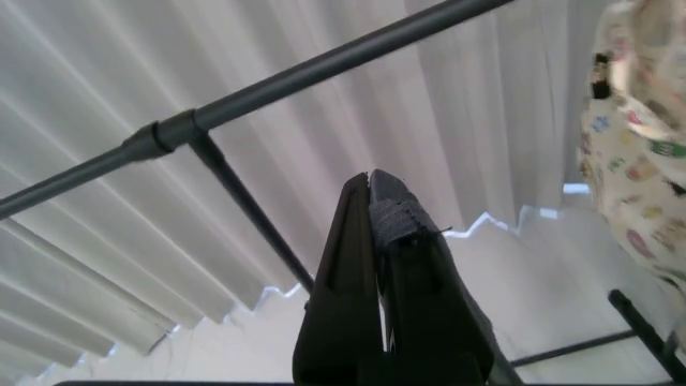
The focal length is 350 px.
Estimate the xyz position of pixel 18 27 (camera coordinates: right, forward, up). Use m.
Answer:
(-0.733, 0.779, 0.383)

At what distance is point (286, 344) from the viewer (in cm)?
140.2

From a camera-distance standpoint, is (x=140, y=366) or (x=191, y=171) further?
(x=140, y=366)

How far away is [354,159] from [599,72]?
735mm

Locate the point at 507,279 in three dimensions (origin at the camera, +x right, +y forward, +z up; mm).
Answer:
(606, 1259, -306)

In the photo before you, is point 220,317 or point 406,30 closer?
point 406,30

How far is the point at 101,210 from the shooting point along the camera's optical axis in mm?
1141

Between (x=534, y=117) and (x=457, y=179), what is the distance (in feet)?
1.054

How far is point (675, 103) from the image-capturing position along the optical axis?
0.418 meters

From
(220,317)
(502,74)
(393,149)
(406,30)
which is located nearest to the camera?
(406,30)

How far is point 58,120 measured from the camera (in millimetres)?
927

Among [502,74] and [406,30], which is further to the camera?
[502,74]

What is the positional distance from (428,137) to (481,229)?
1.711 ft

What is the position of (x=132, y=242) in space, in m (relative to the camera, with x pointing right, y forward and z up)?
(-0.753, 1.242, -0.171)

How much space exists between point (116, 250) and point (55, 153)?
401mm

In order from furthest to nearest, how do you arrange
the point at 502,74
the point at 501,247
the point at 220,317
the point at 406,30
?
the point at 220,317 > the point at 501,247 > the point at 502,74 > the point at 406,30

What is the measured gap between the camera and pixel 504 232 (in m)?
1.391

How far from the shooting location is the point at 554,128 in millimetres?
1119

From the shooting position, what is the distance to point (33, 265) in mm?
1256

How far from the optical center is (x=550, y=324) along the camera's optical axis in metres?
1.108

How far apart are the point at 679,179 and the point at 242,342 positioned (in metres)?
1.507

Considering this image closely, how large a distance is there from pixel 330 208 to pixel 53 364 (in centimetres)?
170.9

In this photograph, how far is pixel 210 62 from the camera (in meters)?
0.904
